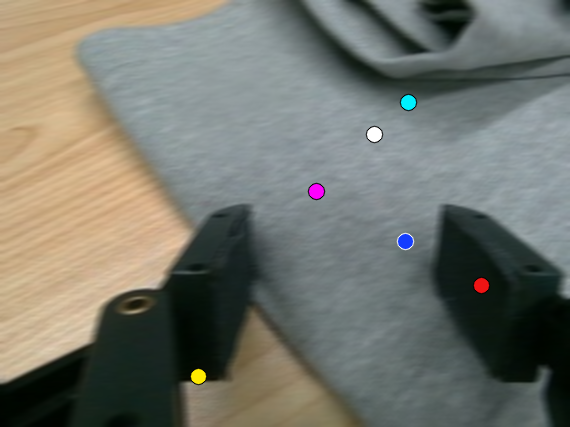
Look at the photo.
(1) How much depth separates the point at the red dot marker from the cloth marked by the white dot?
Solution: 0.047 metres
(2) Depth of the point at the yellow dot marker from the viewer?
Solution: 0.071 metres
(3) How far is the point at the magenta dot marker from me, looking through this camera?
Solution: 0.104 metres
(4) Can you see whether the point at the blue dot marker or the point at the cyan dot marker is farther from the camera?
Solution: the point at the cyan dot marker
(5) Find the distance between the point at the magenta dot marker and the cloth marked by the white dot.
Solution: 0.031 metres
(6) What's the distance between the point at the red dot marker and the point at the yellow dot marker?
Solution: 0.056 metres
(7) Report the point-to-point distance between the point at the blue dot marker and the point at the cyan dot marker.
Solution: 0.057 metres
